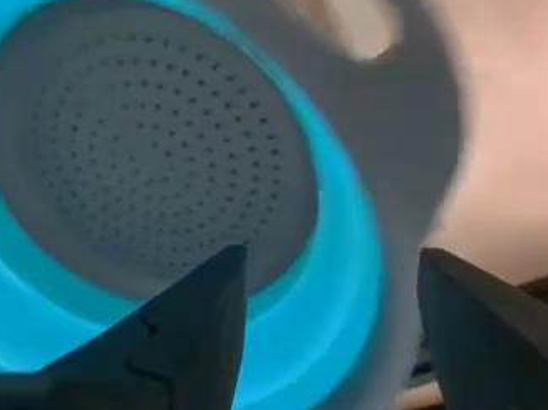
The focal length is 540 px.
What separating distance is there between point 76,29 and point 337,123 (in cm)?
11.0

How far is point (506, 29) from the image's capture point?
166mm

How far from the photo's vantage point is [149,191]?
198mm

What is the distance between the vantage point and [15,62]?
0.180 metres

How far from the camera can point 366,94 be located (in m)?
0.100

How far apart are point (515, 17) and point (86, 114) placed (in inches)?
5.70

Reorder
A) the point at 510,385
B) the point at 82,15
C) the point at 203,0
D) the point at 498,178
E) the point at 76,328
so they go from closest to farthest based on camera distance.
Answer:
the point at 510,385 → the point at 203,0 → the point at 82,15 → the point at 498,178 → the point at 76,328

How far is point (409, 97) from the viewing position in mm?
100

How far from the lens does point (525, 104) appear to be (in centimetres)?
17.7

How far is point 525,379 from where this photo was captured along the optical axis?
6.7 centimetres

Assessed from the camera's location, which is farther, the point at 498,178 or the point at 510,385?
the point at 498,178

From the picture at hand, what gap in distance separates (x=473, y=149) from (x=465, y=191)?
17 millimetres

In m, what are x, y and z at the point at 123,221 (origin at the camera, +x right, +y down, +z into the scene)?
(-0.056, 0.006, 0.206)

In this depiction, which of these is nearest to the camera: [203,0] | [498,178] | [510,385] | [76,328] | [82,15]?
[510,385]

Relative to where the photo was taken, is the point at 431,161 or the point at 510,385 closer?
the point at 510,385

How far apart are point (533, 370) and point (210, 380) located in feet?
0.139

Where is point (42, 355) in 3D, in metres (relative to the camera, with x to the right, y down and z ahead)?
(-0.086, 0.056, 0.207)

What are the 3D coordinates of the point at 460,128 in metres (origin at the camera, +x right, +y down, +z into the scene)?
(0.035, -0.015, 0.102)

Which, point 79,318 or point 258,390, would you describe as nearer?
point 258,390

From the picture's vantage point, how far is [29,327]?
208 mm

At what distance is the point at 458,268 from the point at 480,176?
0.366ft

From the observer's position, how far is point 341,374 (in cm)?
16.5

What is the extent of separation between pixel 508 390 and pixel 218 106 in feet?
0.429
